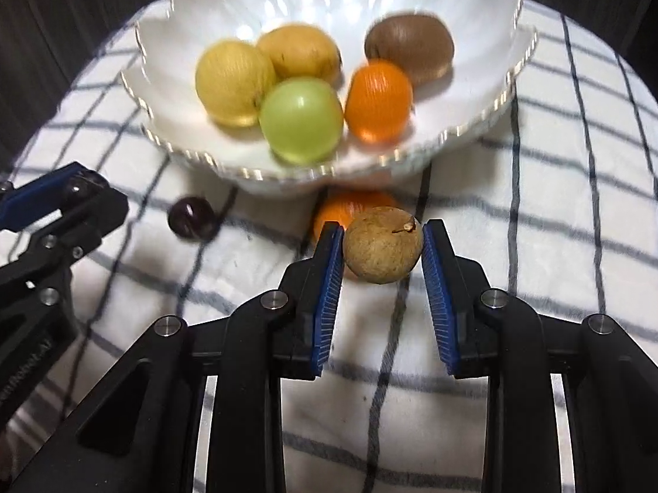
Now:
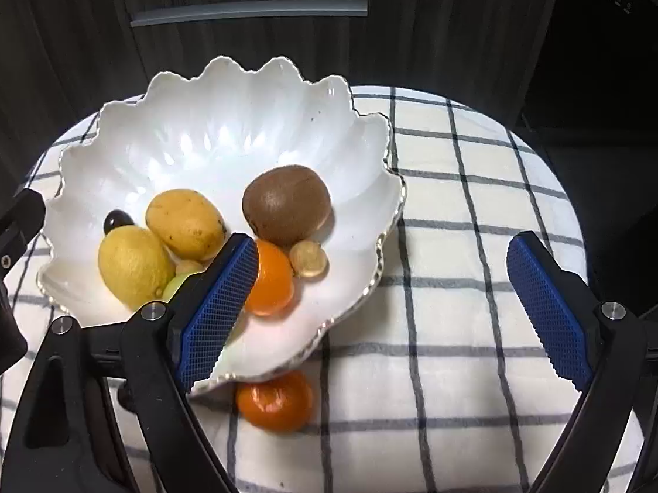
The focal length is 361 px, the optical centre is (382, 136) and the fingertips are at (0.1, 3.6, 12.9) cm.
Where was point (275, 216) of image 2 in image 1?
[402, 44]
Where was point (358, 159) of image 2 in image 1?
[484, 24]
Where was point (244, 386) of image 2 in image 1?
[336, 192]
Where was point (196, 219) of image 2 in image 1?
[315, 42]
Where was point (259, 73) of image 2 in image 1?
out of view
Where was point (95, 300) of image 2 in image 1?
[183, 112]
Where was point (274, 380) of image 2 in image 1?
[368, 190]
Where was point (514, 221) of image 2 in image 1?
[620, 126]
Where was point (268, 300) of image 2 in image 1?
[381, 117]
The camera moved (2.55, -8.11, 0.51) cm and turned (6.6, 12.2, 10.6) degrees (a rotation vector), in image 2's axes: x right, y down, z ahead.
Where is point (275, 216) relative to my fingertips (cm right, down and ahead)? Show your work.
Match in image 1: (402, 44)
Lens distortion: small
Without the rotation = (402, 44) rotated by (-6.6, -12.2, -10.6) degrees = (312, 91)
Disparity in y = 91 − 216 = -125 px
Pixels from centre = 91 − 136 = -45 px
Depth = (focal length × move down − pixels from centre × move ahead) / disparity = (361 × (-8.11) − (-45) × 0.51) / (-125) = (-2927.71 − (-22.95)) / (-125) = -2904.76 / (-125) = 23.2 cm
Right of the camera ≈ -7.3 cm
Down from the camera ≈ 5.4 cm
From the fingertips = (right, down, depth) − fingertips = (-7.3, 5.4, 23.2) − (0.1, 3.6, 12.9) = (-7.4, 1.8, 10.3) cm
If I closed now, would that point be between the fingertips? no
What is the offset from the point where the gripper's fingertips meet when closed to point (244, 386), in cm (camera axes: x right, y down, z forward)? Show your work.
Match in image 1: (336, 192)
Lens distortion: too large to triangulate
Depth ≈ 15.7 cm
Right of the camera ≈ -7.8 cm
Down from the camera ≈ 14.2 cm
From the fingertips = (right, down, depth) − fingertips = (-7.8, 14.2, 15.7) − (0.1, 3.6, 12.9) = (-7.9, 10.6, 2.8) cm
If I closed now, would that point be between the fingertips? no
